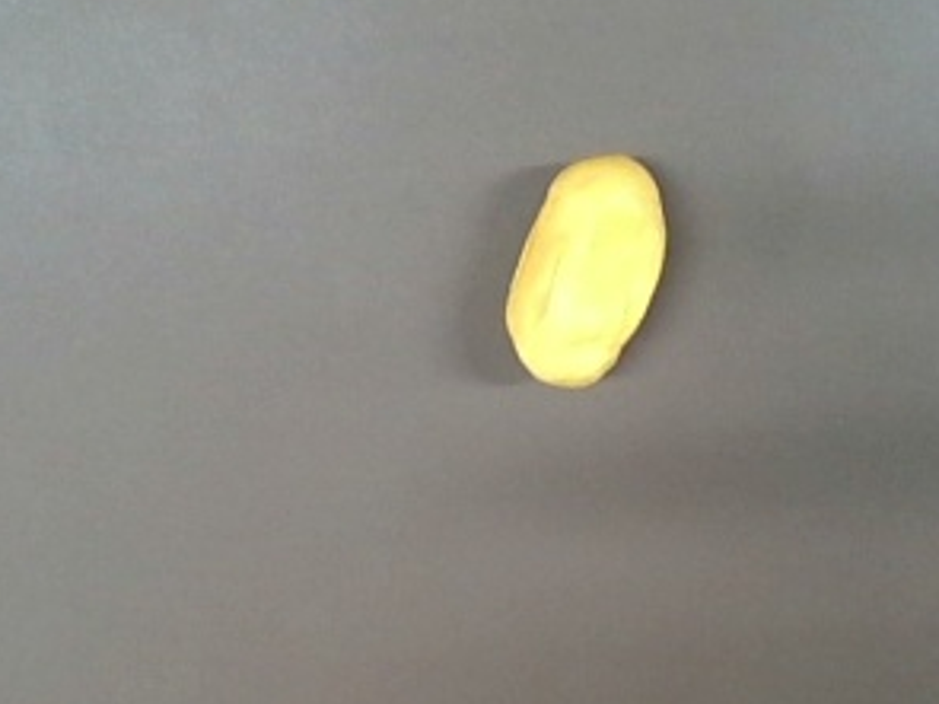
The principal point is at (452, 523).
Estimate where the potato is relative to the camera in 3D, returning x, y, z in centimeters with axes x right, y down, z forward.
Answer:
(5.4, -10.6, 47.4)
